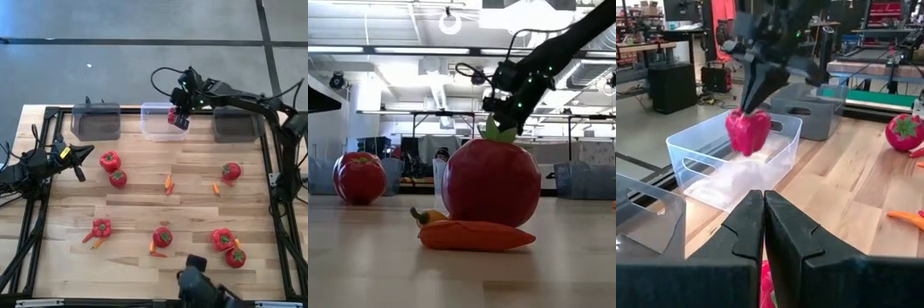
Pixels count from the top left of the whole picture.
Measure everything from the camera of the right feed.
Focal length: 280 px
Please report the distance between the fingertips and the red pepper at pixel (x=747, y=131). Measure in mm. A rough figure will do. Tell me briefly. About 321 mm.
